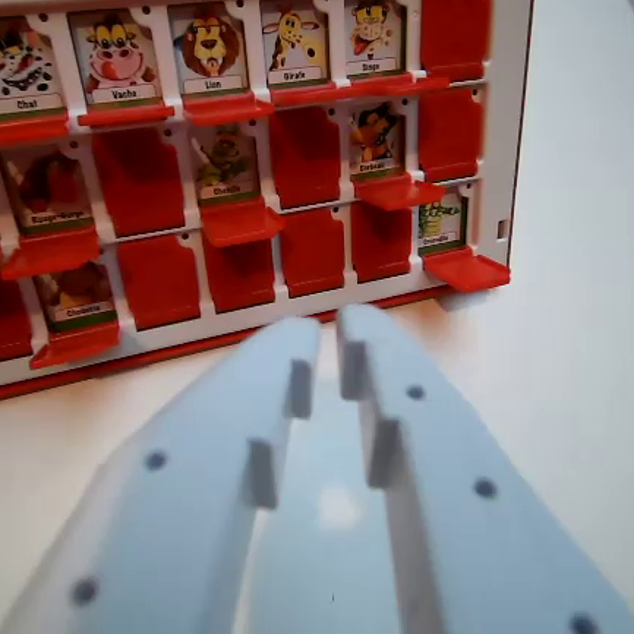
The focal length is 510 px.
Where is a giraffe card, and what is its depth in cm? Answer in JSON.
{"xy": [296, 43], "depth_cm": 18.6}
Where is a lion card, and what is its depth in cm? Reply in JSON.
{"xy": [213, 49], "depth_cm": 17.8}
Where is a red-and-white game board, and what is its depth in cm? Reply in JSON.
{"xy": [158, 166], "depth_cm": 18.1}
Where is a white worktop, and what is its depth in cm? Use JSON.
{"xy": [627, 415], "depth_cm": 22.5}
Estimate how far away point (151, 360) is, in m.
0.21
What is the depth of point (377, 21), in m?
0.19
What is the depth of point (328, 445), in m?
0.21
